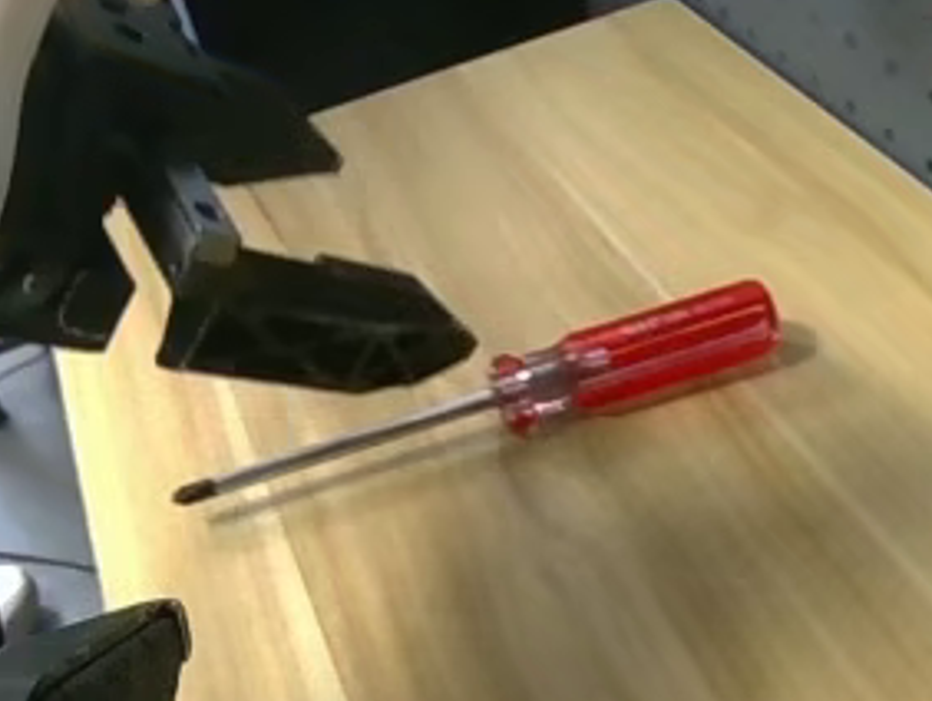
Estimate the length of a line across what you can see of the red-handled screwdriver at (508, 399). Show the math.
Actual span: about 17.7 cm
Edge pixels: (177, 500), (775, 318)
Span in pixels = sqrt((775 - 177)^2 + (500 - 318)^2) = 625 px
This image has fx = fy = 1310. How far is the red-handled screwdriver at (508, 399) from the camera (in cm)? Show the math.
Distance = focal length * actual span / span in pixels = 1310 * 17.7 / 625 = 37.1 cm
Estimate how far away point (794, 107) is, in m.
0.473
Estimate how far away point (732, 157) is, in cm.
45.9
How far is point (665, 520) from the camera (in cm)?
34.1
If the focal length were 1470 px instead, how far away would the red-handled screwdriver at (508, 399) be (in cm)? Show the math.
Distance = focal length * actual span / span in pixels = 1470 * 17.7 / 625 = 41.6 cm
